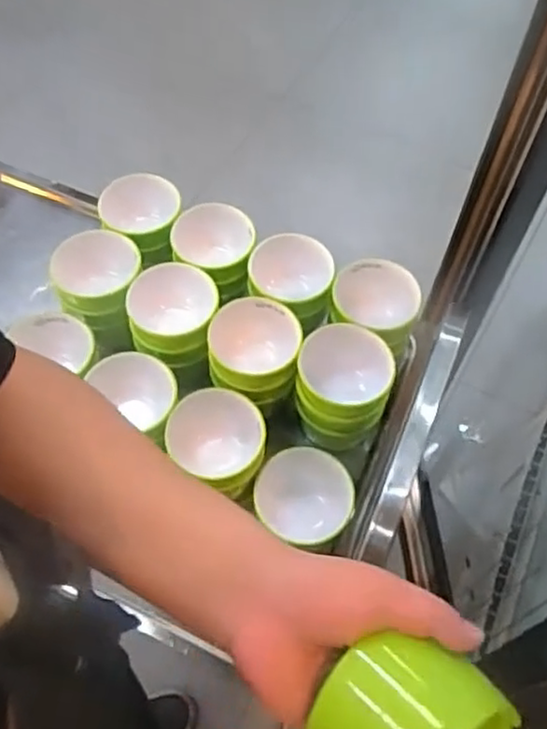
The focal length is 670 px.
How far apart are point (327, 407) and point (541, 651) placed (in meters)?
0.464

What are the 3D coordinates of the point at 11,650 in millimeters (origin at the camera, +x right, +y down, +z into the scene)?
(-112, 121, 306)

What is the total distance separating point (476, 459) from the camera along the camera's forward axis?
1530mm

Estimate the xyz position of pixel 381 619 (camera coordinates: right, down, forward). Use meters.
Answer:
(0.060, 0.139, 0.391)

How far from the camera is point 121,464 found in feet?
1.404

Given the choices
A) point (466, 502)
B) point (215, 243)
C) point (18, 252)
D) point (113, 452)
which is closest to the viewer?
point (113, 452)

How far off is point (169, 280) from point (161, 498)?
480 millimetres

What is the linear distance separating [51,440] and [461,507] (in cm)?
122.9

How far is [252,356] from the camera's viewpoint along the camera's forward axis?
2.740ft

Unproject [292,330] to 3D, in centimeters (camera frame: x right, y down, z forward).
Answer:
(2.4, -4.4, 83.2)

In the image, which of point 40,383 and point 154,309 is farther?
point 154,309

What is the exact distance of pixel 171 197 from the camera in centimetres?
93.9

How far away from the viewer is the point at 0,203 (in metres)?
1.088

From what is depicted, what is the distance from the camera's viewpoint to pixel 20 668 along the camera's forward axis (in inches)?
12.10

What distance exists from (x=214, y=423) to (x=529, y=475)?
758mm

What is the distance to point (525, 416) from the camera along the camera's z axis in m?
1.643

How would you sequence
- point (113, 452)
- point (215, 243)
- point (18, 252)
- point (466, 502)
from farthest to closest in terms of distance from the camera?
point (466, 502) > point (18, 252) > point (215, 243) > point (113, 452)

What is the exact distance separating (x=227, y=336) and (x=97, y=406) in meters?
0.397

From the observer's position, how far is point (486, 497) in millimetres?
1549

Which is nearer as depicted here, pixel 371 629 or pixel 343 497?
pixel 371 629

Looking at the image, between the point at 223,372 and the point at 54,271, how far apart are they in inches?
10.57

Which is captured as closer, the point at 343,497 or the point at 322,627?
the point at 322,627

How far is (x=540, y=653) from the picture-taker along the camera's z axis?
0.930 meters
